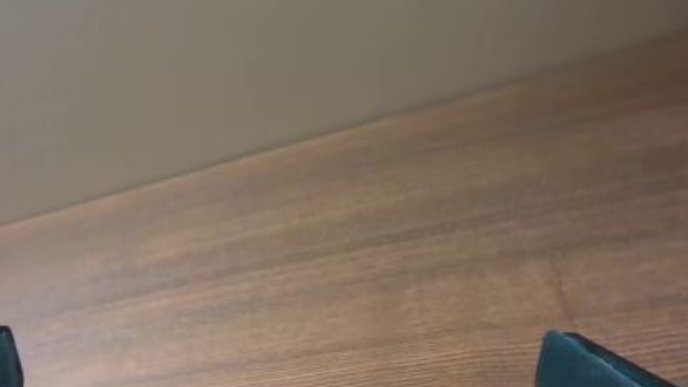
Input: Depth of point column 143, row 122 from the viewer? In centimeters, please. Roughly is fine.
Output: around 62 cm
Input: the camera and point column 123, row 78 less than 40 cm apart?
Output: nope
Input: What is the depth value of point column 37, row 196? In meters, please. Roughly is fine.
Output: around 0.68 m
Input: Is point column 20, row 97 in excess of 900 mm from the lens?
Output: nope
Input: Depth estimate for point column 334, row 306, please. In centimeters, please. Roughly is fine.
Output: around 38 cm
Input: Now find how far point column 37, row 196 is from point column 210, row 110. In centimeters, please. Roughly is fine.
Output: around 28 cm
